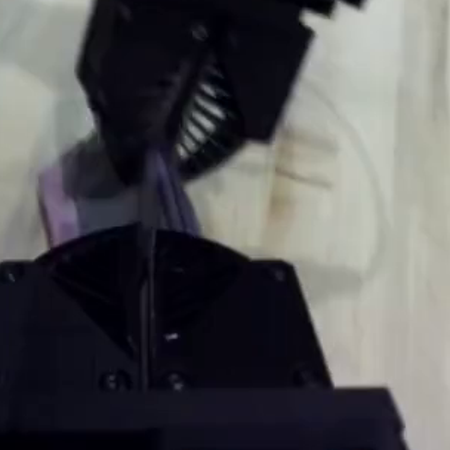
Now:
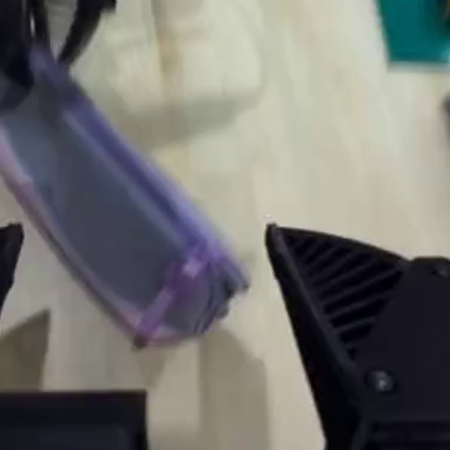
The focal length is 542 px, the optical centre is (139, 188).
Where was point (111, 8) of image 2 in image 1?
[263, 142]
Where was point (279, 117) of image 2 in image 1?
[380, 313]
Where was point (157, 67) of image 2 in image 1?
[265, 203]
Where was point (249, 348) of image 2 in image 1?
out of view
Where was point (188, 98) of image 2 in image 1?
[287, 252]
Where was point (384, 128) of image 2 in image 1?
out of view
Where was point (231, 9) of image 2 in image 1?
[363, 170]
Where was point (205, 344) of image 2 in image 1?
out of view
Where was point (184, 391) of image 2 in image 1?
out of view
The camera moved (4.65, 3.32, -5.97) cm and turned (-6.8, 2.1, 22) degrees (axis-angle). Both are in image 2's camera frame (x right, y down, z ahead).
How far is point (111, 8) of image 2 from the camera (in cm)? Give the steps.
Match in image 1: (263, 142)
Lens distortion: small
Without the rotation = (263, 142) rotated by (6.8, -2.1, -22) degrees = (206, 38)
Parallax in x = 206 − 111 = 95 px
Pixels from centre = 206 − 139 = 67 px
Depth = (focal length × move right − pixels from centre × move ahead) / parallax = (542 × 4.65 − 67 × (-5.97)) / 95 = (2520.3 − (-399.99)) / 95 = 2920.29 / 95 = 30.7 cm
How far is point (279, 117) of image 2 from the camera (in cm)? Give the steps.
Match in image 1: (380, 313)
Lens distortion: small
Without the rotation = (380, 313) rotated by (6.8, -2.1, -22) degrees = (371, 155)
Parallax in x = 371 − 279 = 92 px
Pixels from centre = 371 − 139 = 232 px
Depth = (focal length × move right − pixels from centre × move ahead) / parallax = (542 × 4.65 − 232 × (-5.97)) / 92 = (2520.3 − (-1385.04)) / 92 = 3905.34 / 92 = 42.4 cm
